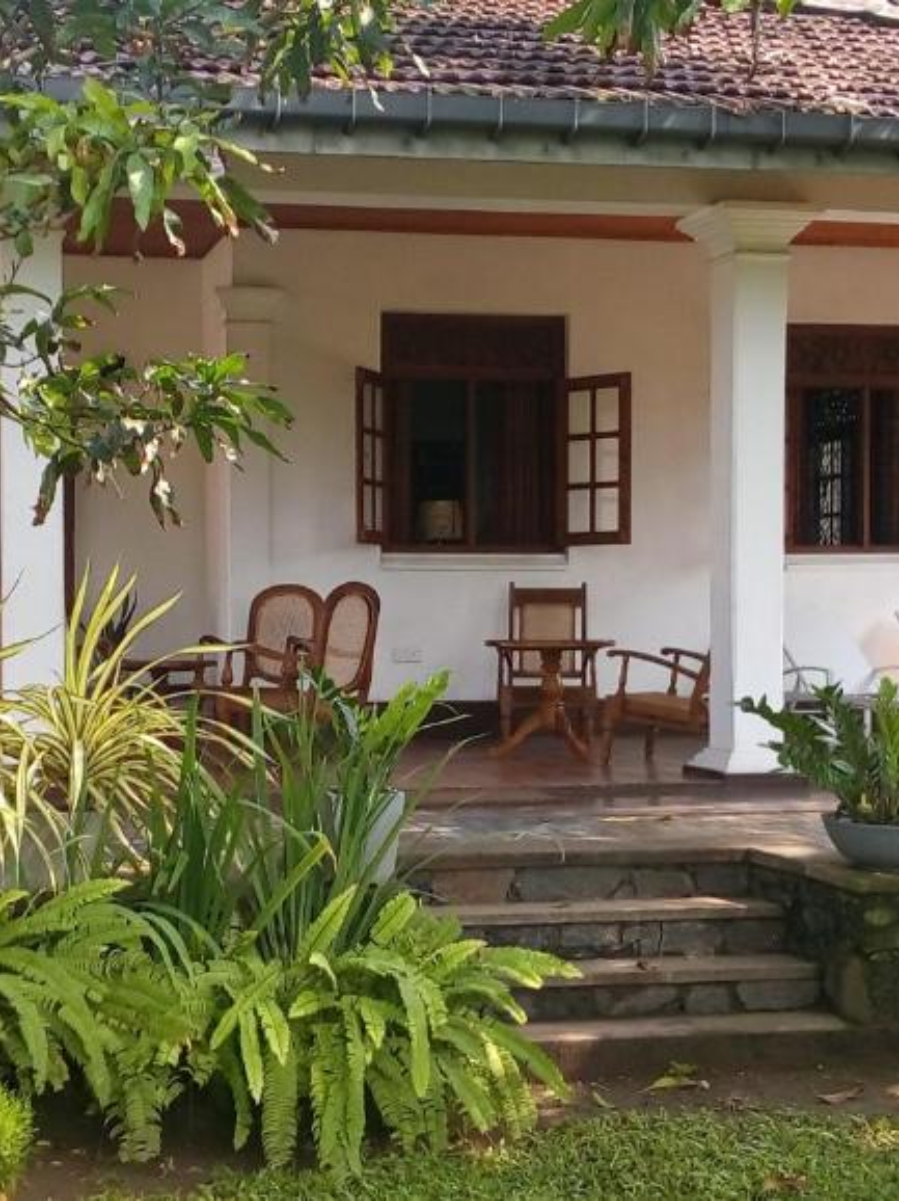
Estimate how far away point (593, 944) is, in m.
5.133
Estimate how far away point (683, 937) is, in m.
5.188
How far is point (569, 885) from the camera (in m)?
5.328
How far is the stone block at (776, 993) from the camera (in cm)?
500.8
